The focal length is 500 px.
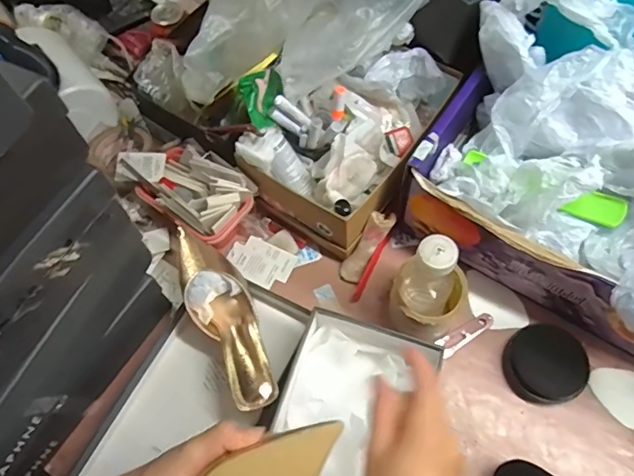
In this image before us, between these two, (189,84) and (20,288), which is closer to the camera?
(20,288)

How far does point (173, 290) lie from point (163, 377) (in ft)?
0.401

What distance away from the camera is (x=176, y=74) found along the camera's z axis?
0.690 meters

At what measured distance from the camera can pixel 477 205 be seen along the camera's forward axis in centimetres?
57.3

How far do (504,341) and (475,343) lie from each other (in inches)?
1.42

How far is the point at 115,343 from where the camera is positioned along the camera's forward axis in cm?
61.2

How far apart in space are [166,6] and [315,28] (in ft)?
0.962

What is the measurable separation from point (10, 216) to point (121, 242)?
0.460ft

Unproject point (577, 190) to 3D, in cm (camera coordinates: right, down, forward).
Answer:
(26.8, -4.9, 51.3)

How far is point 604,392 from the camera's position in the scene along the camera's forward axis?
60.3 cm

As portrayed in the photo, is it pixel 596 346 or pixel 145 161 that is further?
pixel 145 161

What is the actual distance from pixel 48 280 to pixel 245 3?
1.368 ft

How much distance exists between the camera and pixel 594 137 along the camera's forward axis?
0.576 m

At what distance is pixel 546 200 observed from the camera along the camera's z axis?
53.7 centimetres

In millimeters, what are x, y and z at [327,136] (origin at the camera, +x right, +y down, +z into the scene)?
(13, -134, 657)

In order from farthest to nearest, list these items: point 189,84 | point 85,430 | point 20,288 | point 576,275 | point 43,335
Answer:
point 189,84, point 85,430, point 576,275, point 43,335, point 20,288

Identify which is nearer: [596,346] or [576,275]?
[576,275]

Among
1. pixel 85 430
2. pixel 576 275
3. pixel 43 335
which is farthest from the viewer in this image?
pixel 85 430

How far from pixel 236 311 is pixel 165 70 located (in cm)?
35.1

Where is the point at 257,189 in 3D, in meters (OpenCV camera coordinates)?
(-0.083, -0.067, 0.693)

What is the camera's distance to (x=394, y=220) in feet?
2.162

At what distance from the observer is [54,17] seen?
0.813 m

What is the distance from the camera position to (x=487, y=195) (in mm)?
600
